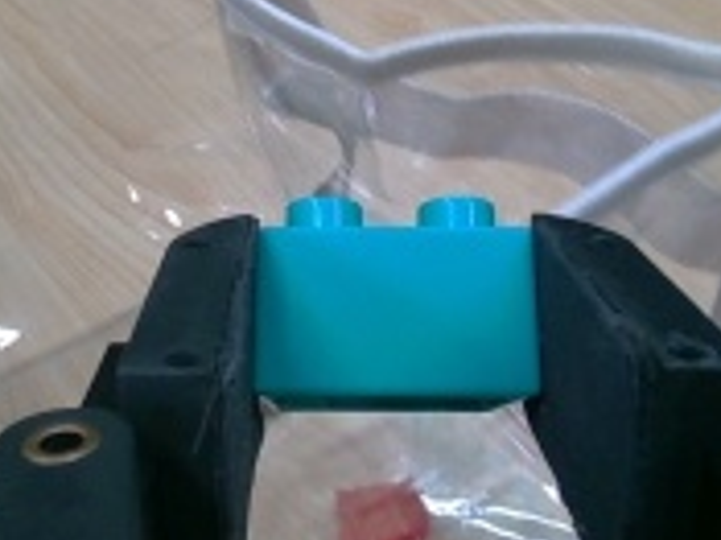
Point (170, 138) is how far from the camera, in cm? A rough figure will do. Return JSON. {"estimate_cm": 46}
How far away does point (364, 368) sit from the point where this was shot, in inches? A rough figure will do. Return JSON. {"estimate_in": 4}
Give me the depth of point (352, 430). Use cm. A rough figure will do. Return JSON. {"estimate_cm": 36}
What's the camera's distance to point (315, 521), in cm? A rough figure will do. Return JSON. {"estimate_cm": 34}
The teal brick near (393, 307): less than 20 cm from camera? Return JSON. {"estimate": true}
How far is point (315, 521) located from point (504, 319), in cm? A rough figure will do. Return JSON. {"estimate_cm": 26}
